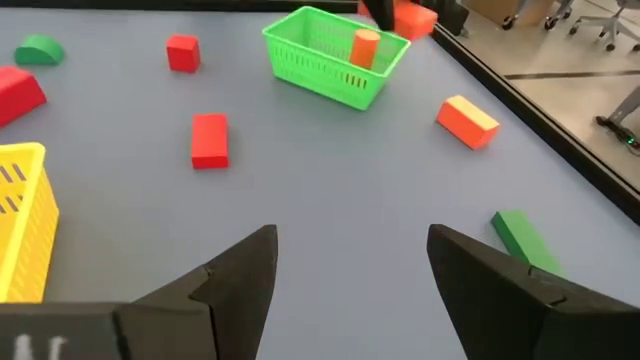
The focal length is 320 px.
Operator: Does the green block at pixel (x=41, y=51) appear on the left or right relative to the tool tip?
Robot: Left
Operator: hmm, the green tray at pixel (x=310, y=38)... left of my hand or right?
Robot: Left
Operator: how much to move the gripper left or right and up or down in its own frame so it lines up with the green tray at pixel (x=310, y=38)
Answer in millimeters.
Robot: Left by 28 millimeters, up by 84 millimeters
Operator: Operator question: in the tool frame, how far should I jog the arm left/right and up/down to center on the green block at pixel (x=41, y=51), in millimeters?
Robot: Left by 310 millimeters, up by 66 millimeters
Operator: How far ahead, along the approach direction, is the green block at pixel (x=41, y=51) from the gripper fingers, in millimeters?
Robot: Roughly 270 millimeters
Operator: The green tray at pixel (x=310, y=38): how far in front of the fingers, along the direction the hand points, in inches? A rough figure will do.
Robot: Roughly 15 inches
